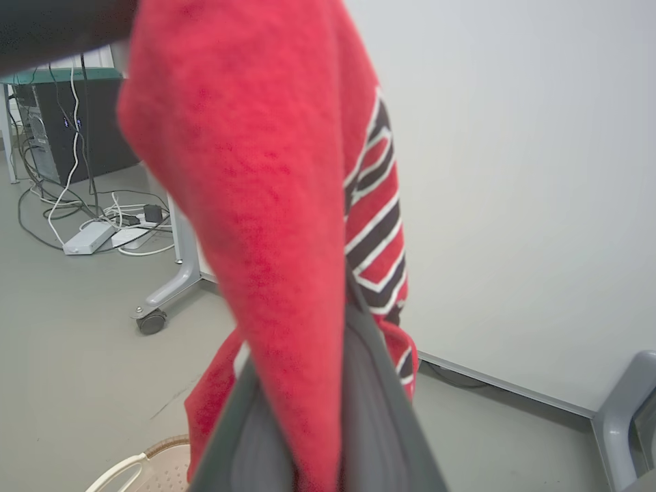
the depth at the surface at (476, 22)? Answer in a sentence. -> That's 43.7 cm.
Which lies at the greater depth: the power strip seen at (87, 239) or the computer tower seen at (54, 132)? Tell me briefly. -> Farther: the computer tower
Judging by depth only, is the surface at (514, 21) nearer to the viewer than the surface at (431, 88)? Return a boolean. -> True
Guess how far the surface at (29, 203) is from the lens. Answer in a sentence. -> It's roughly 136.4 cm from the lens.
